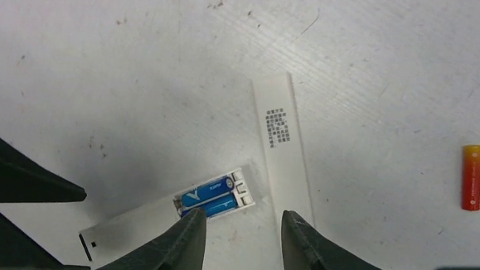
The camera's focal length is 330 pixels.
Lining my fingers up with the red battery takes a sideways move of 5.8 inches right.
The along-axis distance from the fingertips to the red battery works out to 2.5 inches.
